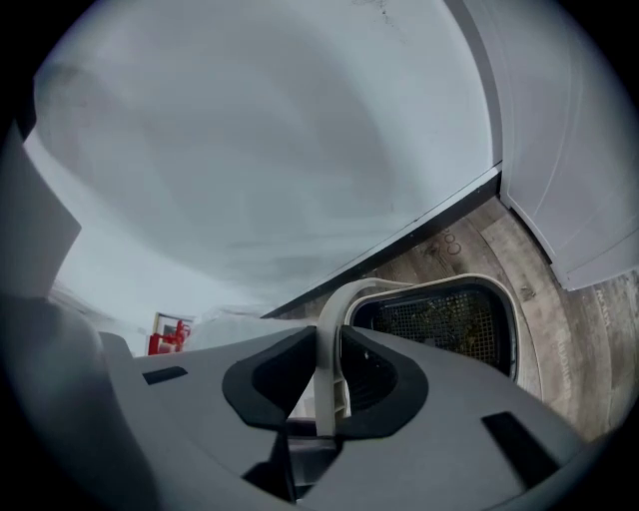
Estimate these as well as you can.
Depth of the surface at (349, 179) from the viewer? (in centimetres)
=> Roughly 20.7 cm.
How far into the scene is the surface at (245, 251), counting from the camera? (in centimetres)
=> Roughly 31.3 cm.
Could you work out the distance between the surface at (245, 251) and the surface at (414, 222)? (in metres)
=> Roughly 0.373 m.
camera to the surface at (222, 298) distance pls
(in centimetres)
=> Roughly 51.7 cm.
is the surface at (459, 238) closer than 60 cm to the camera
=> Yes.
